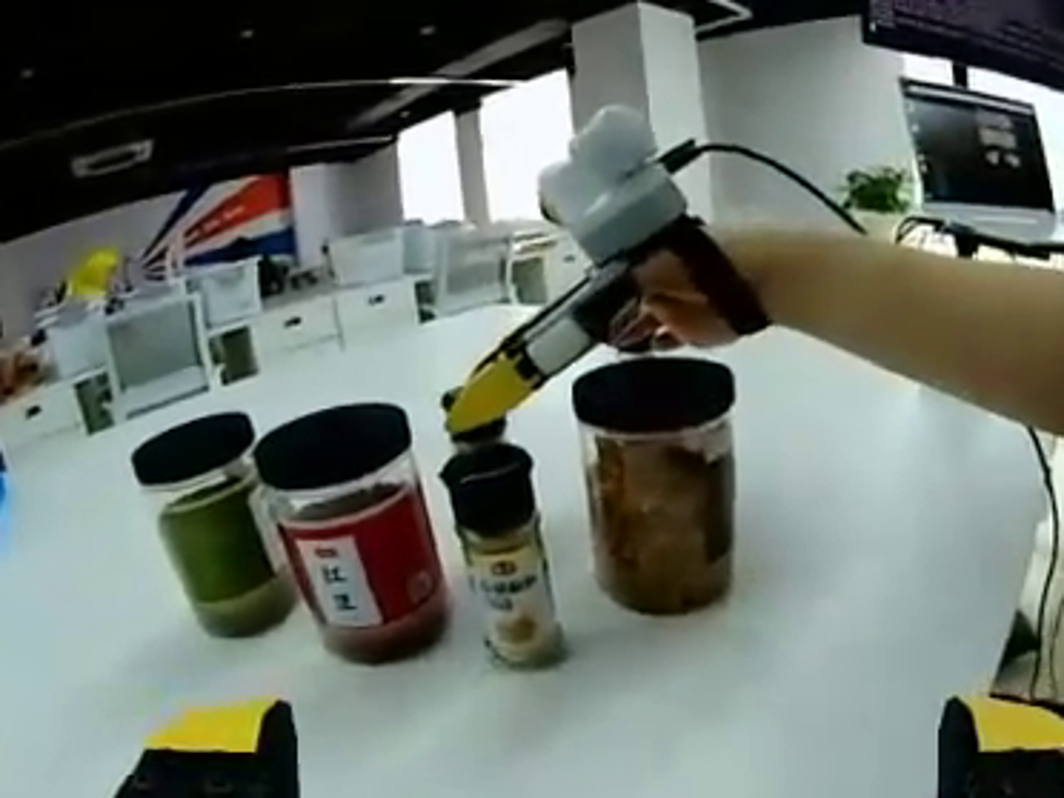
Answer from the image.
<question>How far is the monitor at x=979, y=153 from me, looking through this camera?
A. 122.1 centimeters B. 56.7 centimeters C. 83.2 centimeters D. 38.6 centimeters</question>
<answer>C. 83.2 centimeters</answer>
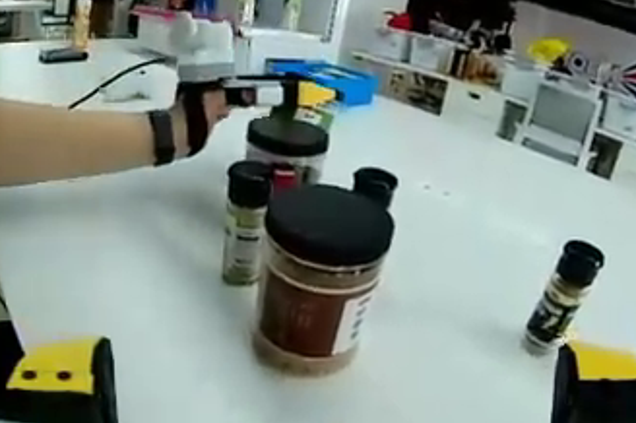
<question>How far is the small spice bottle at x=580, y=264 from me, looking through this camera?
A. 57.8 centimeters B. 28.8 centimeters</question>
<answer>B. 28.8 centimeters</answer>
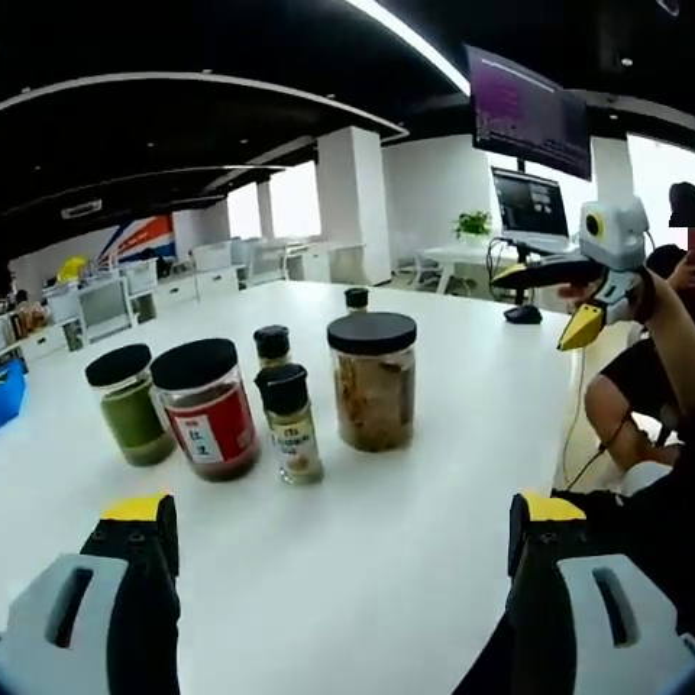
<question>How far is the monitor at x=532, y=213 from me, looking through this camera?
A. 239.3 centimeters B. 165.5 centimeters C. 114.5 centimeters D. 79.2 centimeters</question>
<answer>D. 79.2 centimeters</answer>
